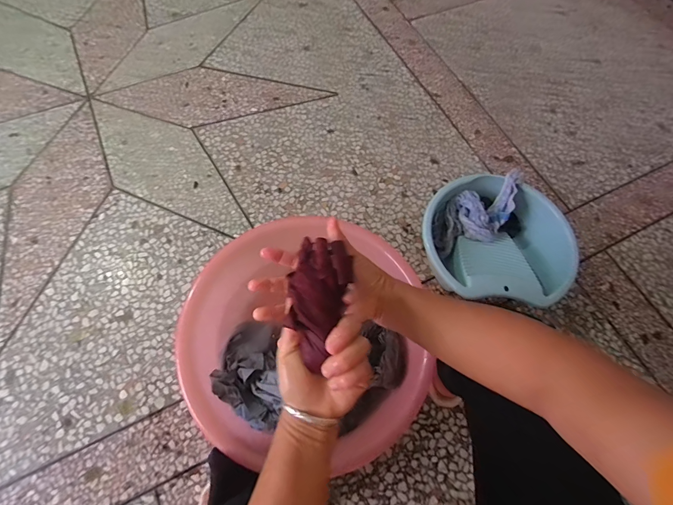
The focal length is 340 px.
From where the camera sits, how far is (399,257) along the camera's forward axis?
2.372 ft

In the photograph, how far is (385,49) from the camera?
1237mm

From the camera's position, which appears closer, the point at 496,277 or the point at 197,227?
the point at 496,277

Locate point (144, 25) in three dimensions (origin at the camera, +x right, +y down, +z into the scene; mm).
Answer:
(-724, -856, 1276)

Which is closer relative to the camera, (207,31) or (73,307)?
(73,307)

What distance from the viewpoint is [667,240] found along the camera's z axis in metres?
0.940

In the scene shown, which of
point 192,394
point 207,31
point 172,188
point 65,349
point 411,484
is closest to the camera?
point 192,394

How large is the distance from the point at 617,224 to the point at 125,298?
1.336 m

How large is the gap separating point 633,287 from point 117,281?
4.395ft

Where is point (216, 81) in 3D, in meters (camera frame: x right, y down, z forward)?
(-0.413, -0.586, 1.160)

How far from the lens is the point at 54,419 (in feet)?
2.397

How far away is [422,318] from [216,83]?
1.136 m

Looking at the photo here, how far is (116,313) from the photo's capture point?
0.823 meters

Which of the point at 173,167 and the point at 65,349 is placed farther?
the point at 173,167

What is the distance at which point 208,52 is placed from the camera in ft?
4.002

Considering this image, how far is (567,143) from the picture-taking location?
3.446ft

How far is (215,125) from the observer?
42.59 inches

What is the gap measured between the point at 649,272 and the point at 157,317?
1285mm

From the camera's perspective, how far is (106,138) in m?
1.044

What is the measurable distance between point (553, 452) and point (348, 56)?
128.0cm

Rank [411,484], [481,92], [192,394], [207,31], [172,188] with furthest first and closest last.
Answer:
[207,31], [481,92], [172,188], [411,484], [192,394]

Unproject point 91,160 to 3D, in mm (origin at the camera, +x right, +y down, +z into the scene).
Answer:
(-729, -272, 1005)

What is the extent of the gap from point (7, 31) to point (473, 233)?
177.3 cm
